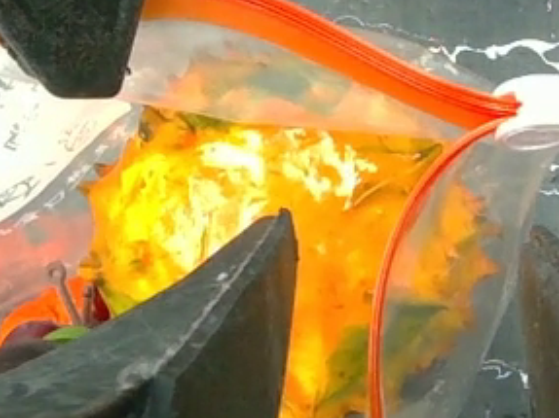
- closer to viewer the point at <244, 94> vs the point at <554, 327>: the point at <554, 327>
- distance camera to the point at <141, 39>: 17 cm
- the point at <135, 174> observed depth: 19 cm
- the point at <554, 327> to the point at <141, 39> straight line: 10 cm
